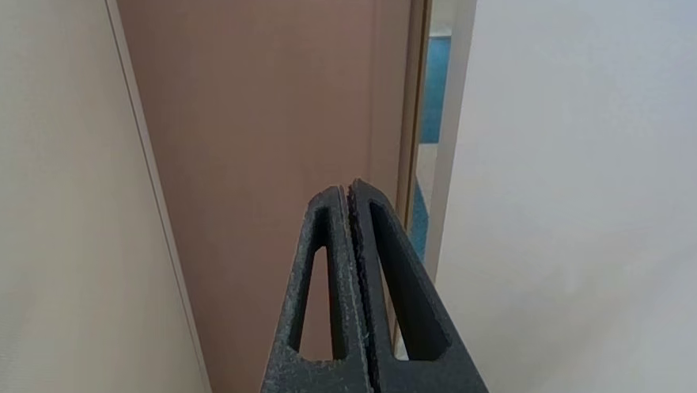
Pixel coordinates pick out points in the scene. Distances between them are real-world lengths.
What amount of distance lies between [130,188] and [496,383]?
1.774ft

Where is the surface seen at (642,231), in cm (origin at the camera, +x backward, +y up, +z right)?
(-58.3, -3.9, 31.4)

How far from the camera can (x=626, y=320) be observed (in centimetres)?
66.4

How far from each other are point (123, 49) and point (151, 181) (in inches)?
5.22

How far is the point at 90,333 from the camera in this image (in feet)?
1.132

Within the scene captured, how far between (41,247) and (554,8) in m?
0.417

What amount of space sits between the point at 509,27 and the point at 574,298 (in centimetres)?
34.6

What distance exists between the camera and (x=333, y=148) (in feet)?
2.138

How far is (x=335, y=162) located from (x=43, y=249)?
1.357 feet

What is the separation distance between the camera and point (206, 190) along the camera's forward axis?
0.658 m

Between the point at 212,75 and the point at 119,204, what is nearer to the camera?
the point at 119,204

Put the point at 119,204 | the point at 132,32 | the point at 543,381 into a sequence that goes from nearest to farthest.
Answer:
the point at 119,204
the point at 132,32
the point at 543,381

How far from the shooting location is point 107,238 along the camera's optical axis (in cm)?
39.0

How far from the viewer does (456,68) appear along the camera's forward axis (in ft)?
1.570

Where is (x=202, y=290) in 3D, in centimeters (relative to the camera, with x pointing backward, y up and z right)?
(-75.5, -14.1, -21.9)

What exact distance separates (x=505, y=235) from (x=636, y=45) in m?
0.209

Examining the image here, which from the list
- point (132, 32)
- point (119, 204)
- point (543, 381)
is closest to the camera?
point (119, 204)

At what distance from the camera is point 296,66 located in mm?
589

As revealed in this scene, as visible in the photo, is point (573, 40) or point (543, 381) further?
point (543, 381)

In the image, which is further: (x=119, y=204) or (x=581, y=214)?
(x=581, y=214)

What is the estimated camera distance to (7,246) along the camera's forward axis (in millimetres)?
253

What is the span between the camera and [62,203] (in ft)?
1.039

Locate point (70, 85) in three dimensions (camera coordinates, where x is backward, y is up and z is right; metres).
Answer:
(-0.346, 0.077, -0.192)
